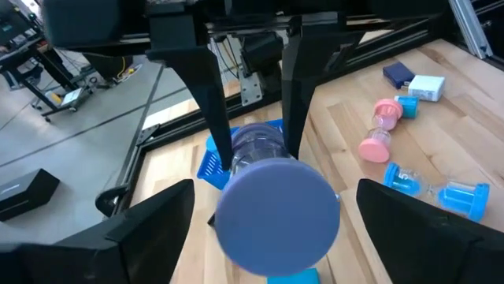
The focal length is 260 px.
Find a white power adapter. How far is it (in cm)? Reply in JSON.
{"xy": [426, 87], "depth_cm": 41.8}
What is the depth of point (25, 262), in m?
0.036
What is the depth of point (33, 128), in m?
3.830
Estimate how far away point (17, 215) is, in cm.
234.4
